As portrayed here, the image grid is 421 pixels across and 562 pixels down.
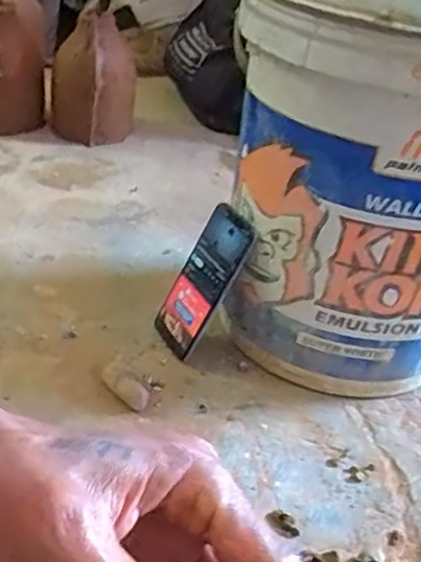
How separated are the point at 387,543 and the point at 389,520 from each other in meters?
0.02

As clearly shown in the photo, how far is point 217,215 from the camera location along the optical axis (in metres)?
0.67

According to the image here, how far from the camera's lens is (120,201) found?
0.96 metres

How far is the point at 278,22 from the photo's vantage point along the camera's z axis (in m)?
0.55

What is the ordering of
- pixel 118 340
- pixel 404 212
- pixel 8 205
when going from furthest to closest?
pixel 8 205 → pixel 118 340 → pixel 404 212

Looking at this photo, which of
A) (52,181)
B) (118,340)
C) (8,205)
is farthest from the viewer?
(52,181)

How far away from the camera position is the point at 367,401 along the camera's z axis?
0.68m

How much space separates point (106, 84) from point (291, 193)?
647 millimetres

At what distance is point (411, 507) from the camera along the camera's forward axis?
0.57 metres

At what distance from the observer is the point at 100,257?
816mm

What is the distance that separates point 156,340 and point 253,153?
0.738 feet

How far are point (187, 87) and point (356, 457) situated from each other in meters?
0.89

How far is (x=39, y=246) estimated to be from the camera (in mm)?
828

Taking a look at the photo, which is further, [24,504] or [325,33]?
[325,33]

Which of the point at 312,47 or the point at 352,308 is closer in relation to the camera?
the point at 312,47

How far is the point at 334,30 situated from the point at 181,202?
507mm

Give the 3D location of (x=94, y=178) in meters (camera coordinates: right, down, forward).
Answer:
(-0.182, -0.160, 1.008)

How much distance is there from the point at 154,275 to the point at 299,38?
0.36 m

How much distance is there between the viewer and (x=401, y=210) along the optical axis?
55.9 cm

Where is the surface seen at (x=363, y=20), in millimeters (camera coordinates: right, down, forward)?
(108, -187, 491)

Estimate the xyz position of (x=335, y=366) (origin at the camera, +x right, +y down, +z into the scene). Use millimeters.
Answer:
(125, 86, 659)

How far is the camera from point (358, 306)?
617mm

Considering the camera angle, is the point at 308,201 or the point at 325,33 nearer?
the point at 325,33
